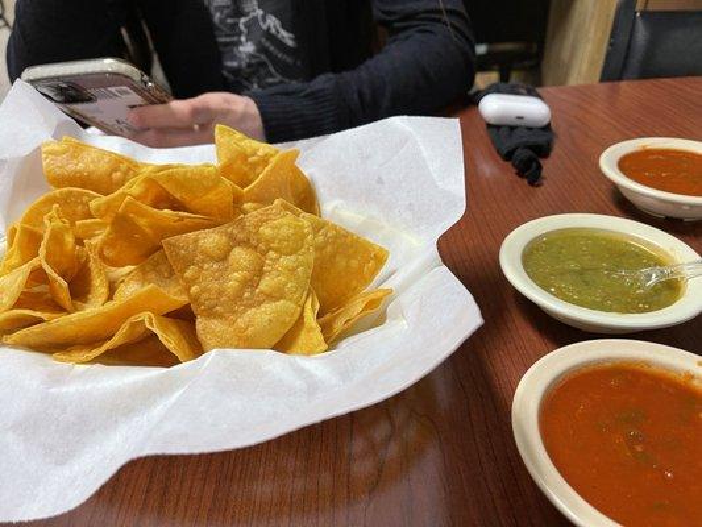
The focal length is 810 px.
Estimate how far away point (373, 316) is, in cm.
48.1
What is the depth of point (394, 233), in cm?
52.9
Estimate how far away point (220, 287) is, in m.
0.465
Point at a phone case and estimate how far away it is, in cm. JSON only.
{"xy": [96, 91], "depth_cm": 59.6}
